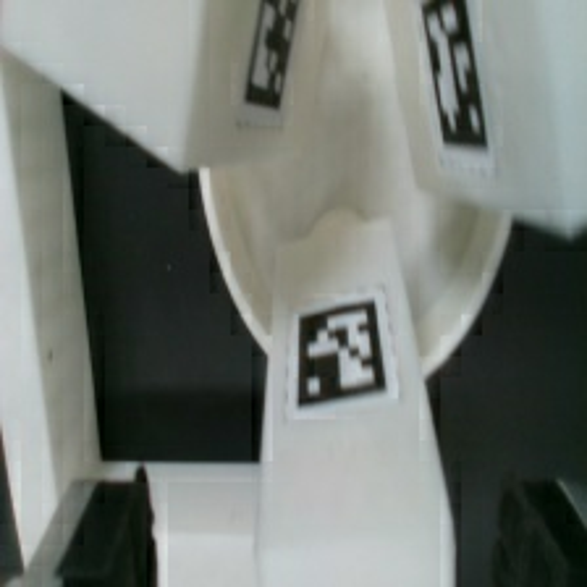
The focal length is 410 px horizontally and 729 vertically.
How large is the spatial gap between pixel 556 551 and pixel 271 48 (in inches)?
3.20

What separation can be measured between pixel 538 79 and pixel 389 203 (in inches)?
3.43

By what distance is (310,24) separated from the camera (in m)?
0.123

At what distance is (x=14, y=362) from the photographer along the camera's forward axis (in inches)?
6.12

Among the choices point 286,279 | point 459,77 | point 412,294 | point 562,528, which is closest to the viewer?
point 562,528

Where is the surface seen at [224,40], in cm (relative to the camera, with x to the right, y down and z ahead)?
(-1.4, -2.6, 7.8)

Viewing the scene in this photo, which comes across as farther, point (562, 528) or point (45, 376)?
point (45, 376)

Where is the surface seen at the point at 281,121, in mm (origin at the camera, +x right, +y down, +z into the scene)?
(-4, -26, 114)

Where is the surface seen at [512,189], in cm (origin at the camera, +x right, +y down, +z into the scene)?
(4.2, -1.1, 8.2)

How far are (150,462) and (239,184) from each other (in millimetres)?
89

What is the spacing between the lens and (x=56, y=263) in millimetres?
163

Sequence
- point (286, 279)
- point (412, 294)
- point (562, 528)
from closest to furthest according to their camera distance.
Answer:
1. point (562, 528)
2. point (286, 279)
3. point (412, 294)

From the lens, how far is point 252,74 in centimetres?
9.3

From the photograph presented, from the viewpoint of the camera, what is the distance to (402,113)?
14.7cm

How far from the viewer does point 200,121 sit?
0.251ft

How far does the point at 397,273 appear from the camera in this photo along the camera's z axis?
11.2 centimetres

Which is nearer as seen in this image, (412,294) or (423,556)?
(423,556)

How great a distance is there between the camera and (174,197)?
6.73 inches

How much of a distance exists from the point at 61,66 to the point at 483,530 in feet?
0.589

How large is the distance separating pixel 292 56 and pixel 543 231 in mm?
108

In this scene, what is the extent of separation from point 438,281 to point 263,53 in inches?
3.42

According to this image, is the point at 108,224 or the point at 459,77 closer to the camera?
the point at 459,77

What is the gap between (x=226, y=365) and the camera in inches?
7.08
